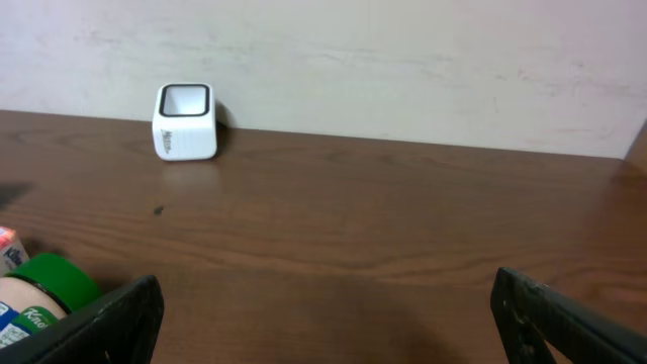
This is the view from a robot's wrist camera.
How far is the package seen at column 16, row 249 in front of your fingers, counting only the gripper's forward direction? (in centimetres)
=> 15.1
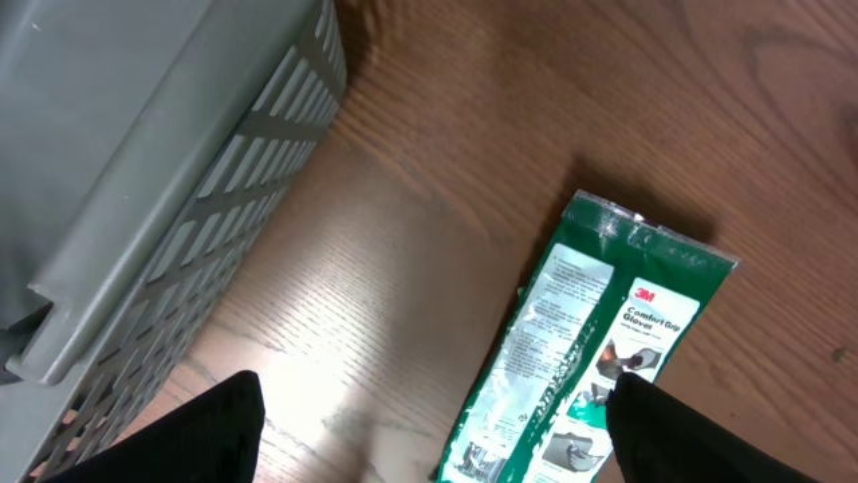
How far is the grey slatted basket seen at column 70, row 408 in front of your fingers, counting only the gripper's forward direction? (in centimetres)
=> 5.6
